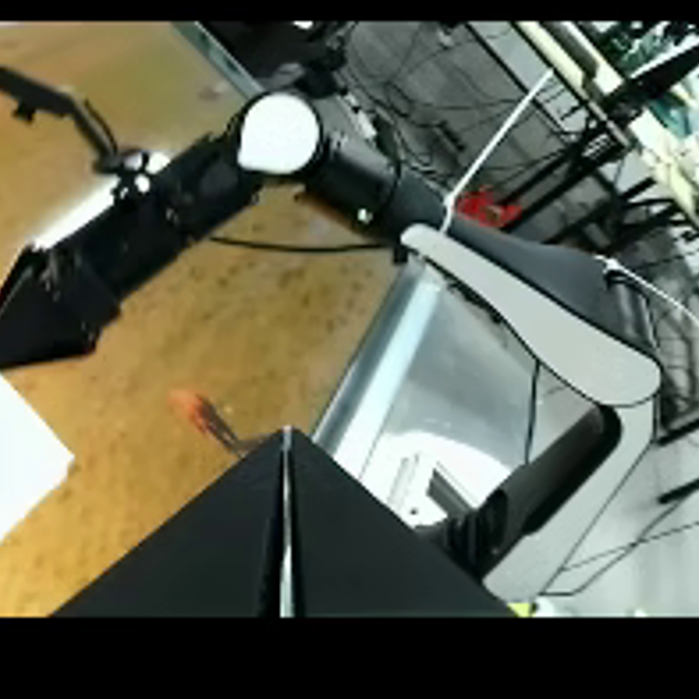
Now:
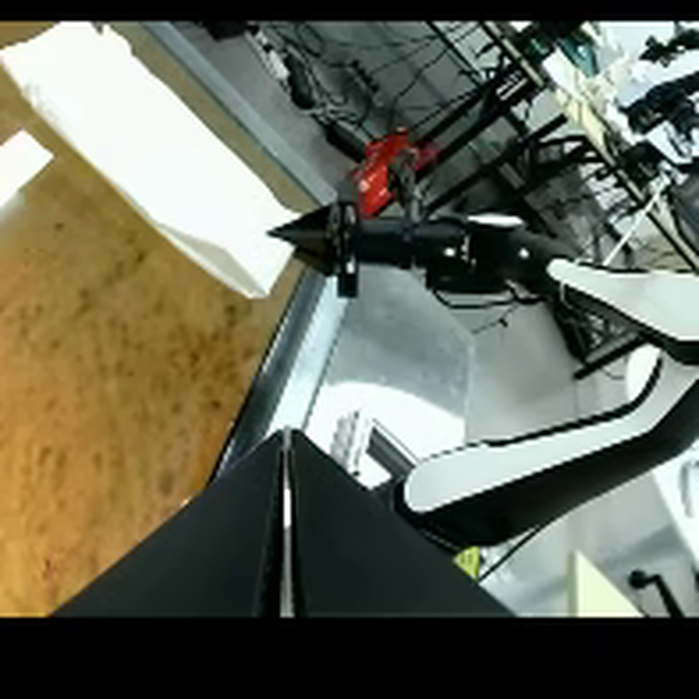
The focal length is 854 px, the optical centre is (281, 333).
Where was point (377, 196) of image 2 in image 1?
hidden
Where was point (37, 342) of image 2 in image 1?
[120, 370]
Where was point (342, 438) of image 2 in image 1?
[403, 477]
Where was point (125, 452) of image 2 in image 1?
[195, 476]
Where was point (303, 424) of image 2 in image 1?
[365, 462]
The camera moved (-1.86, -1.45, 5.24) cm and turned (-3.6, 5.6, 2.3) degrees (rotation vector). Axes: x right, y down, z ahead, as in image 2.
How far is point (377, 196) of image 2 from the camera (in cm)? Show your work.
Same point in image 1: hidden, so can't triangulate
Depth by eye ≈ 267.8 cm
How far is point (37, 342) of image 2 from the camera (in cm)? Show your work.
Same point in image 1: (120, 370)
Lens distortion: small
Corrected for the turn = (120, 370) rotated by (3.6, -5.6, -2.3) degrees = (32, 325)
Shift in y = 325 − 342 = -17 px
Pixels from centre = 325 − 333 = -8 px
Depth = (focal length × move down − pixels from centre × move ahead) / shift = (854 × (-1.45) − (-8) × 5.24) / (-17) = (-1238.3 − (-41.92)) / (-17) = -1196.38 / (-17) = 70.4 cm
